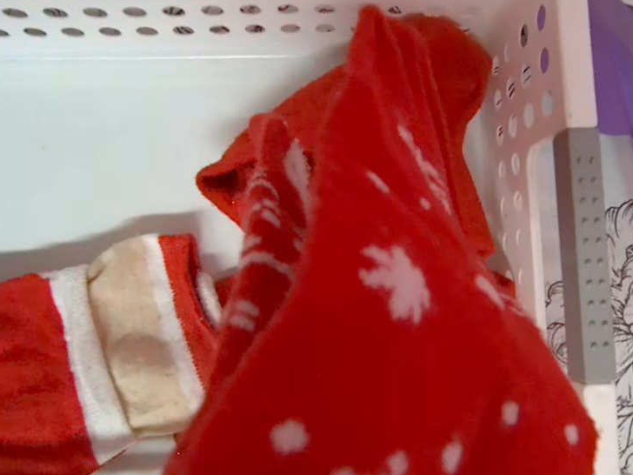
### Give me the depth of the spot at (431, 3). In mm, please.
approximately 231 mm

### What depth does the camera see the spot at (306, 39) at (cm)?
approximately 26.2 cm

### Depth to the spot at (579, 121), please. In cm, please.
approximately 18.7 cm

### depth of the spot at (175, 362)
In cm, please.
approximately 24.4 cm

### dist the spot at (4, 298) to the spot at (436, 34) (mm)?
approximately 199 mm

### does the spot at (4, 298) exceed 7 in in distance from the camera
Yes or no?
yes

